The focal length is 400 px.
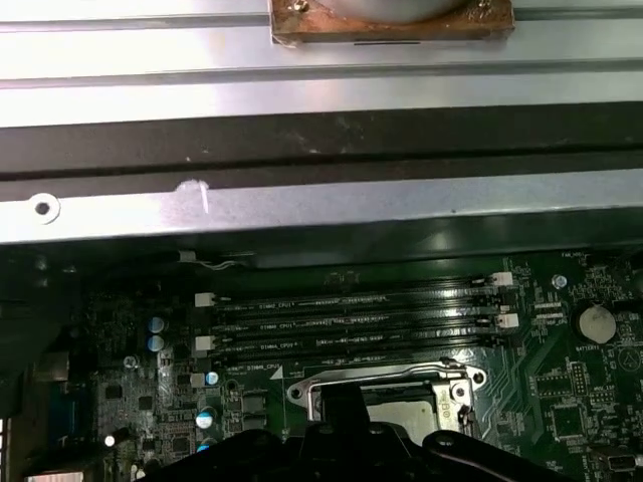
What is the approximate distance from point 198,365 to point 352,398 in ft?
0.279

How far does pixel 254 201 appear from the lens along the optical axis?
63mm

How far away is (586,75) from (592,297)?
15.2 cm

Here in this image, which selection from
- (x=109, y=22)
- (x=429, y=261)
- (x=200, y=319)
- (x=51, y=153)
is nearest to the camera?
(x=51, y=153)

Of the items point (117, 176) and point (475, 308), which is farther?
point (475, 308)

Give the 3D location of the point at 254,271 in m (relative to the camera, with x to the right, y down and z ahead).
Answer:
(-0.033, 0.013, 0.203)

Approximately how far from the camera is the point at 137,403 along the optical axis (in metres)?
0.196

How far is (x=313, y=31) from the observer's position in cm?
24.6

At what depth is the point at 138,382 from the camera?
0.649 feet

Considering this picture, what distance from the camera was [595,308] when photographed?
0.209 m

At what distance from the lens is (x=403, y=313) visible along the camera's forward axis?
0.207m

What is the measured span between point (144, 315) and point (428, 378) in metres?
0.148

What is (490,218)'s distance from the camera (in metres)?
0.067

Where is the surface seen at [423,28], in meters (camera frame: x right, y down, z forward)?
(0.066, -0.137, 0.250)

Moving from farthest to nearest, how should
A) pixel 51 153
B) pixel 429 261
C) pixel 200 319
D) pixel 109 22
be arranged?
pixel 109 22 > pixel 429 261 > pixel 200 319 > pixel 51 153

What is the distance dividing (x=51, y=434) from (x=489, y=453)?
188mm

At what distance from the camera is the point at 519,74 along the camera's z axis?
26.0cm

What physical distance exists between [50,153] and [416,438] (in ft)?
0.622

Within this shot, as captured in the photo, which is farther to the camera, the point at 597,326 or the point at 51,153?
the point at 597,326

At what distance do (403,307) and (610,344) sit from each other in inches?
4.53

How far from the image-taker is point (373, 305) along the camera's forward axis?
20.7 centimetres

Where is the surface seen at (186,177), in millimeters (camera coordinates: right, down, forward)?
(-21, -11, 63)

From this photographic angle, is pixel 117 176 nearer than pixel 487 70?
Yes
